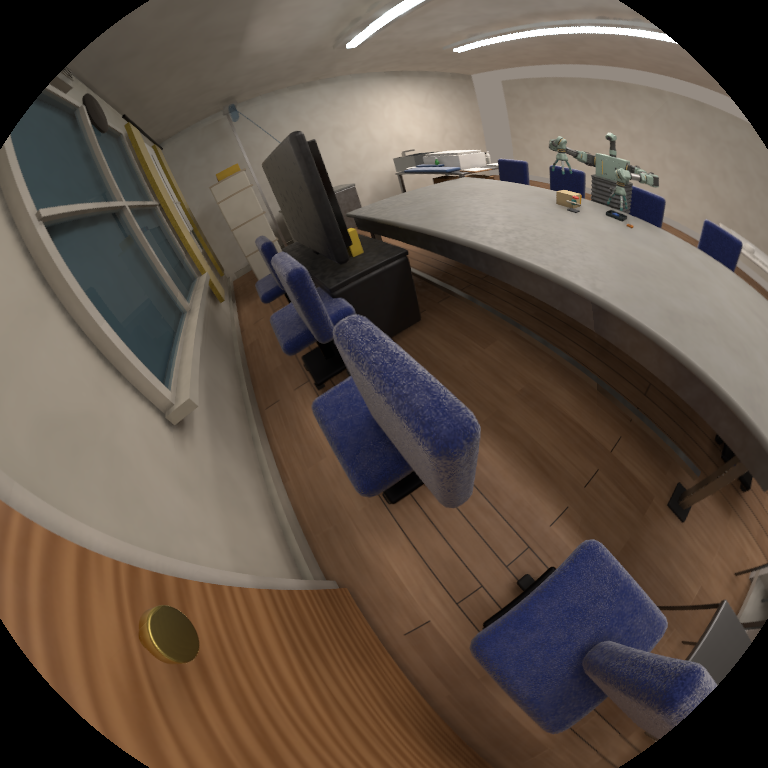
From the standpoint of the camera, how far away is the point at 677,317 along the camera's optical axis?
54.2 centimetres

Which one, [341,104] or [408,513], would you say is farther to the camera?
[341,104]

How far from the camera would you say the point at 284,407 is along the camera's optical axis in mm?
1777

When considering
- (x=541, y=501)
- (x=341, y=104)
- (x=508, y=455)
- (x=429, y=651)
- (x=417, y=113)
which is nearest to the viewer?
(x=429, y=651)

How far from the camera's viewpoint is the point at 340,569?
40.85 inches

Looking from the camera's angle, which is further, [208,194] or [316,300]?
[208,194]

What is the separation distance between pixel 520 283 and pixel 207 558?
61.35 inches

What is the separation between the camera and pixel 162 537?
437 millimetres

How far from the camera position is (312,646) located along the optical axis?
1.523ft

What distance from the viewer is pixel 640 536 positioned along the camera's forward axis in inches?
27.70

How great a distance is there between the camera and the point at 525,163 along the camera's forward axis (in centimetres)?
209.5

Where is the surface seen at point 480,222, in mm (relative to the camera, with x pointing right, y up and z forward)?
(542, 907, 1271)

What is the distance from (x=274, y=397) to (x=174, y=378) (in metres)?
1.040

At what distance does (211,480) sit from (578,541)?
1.534 metres

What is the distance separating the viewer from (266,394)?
1.912 m

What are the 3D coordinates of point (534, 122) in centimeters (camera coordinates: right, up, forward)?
(389.2, 676.3, 385.0)

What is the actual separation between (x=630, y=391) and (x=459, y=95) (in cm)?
702.0

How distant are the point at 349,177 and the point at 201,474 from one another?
207.90 inches

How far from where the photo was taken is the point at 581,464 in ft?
3.411

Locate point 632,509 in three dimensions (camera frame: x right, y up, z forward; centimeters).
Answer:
(117.9, -59.6, 80.0)

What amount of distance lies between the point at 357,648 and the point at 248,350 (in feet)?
8.151

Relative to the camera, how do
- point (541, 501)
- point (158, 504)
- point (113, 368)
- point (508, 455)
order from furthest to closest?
point (508, 455), point (541, 501), point (113, 368), point (158, 504)

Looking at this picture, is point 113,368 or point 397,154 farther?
point 397,154
